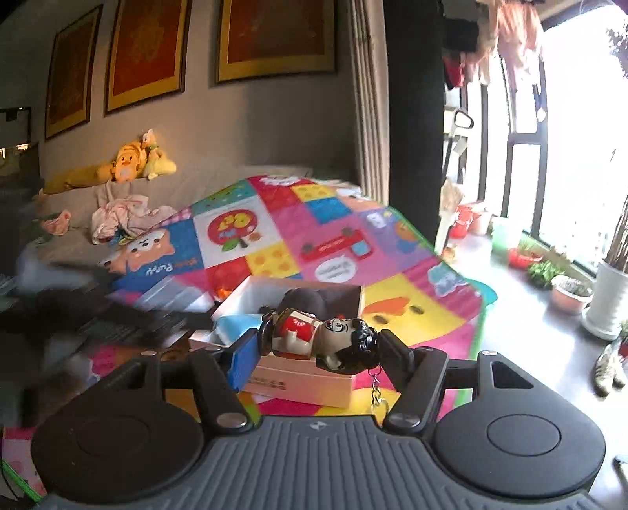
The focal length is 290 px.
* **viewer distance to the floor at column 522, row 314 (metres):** 1.42
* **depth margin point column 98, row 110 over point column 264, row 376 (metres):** 1.12
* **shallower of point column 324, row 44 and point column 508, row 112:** point column 324, row 44
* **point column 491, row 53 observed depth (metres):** 1.59
